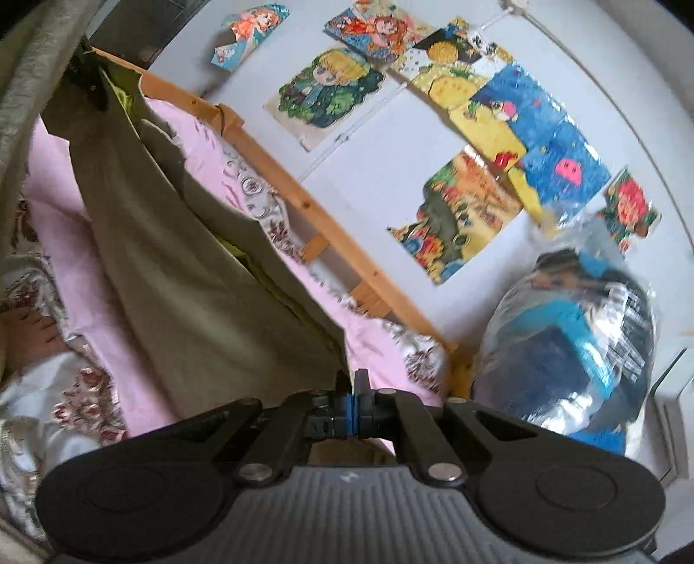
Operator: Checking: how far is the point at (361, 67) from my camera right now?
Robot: approx. 0.844 meters
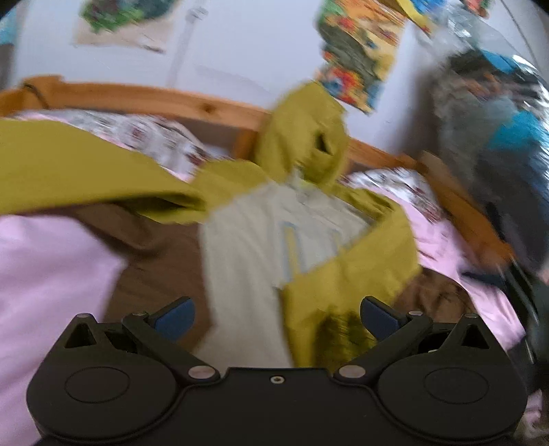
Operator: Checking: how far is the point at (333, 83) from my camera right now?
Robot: approx. 0.576 meters
